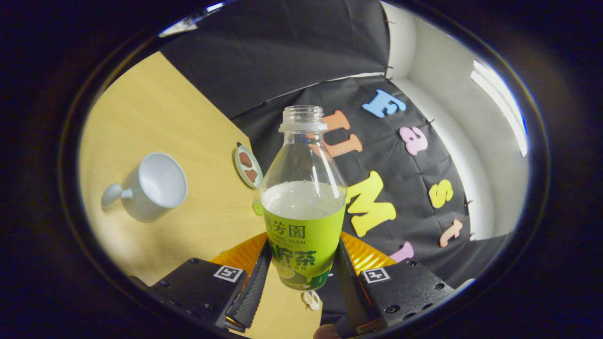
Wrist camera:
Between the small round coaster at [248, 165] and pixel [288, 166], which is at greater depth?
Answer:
The small round coaster at [248, 165]
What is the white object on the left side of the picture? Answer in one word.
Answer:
Mug
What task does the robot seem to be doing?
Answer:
The gripper seems to be holding and moving a plastic bottle over a table.
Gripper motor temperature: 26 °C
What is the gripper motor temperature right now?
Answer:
The gripper motor temperature is 26 °C.
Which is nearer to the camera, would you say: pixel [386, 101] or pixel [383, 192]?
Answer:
Pixel [383, 192]
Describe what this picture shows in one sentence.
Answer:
A gripper holds an open clear plastic bottle with a green label above a wooden table with a white mug, next to a black backdrop decorated with colorful letters.
